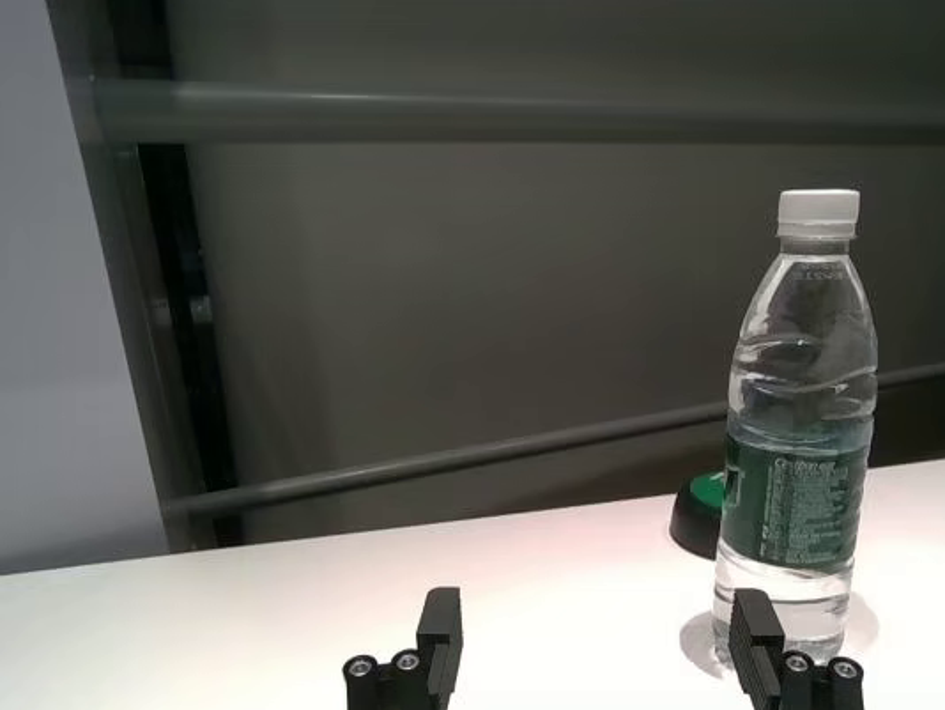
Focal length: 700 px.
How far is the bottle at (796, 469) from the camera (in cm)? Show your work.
True size ≈ 18.6 cm
Edge pixels: (785, 631), (816, 192)
Apparent size = √((816 − 785)² + (631 − 192)²) = 440 px
Distance from the camera = focal length × true size / apparent size = 700 × 18.6 / 440 = 29.6 cm
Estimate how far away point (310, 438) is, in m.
0.855
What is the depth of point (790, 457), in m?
0.286
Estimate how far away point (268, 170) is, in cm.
75.4
